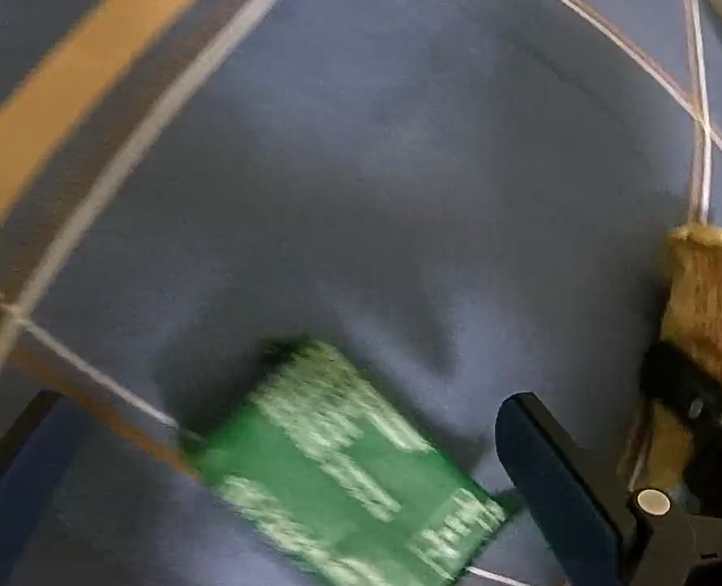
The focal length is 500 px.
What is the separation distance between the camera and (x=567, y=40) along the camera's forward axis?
15.6 centimetres

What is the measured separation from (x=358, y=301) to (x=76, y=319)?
0.207 feet

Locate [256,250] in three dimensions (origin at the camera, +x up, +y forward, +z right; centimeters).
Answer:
(0.9, 10.9, -2.3)

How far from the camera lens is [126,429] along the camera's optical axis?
0.094 metres

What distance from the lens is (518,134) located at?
13.8 centimetres

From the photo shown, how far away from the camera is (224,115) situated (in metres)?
0.113

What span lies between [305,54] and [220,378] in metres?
0.086

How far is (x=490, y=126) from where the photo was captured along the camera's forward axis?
0.136m

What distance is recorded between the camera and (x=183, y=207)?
106 mm

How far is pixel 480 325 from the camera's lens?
0.123 m

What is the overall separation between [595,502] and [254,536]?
69 mm

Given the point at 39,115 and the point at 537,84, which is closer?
the point at 39,115

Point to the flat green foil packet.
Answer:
(351, 492)

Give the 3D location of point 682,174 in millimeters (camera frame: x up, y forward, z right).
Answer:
(42, 162, 128)

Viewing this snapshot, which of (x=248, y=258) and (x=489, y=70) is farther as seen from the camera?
(x=489, y=70)

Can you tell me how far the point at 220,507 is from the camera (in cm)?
9.7

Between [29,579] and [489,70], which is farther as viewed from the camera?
[489,70]

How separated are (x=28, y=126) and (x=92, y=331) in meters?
0.055
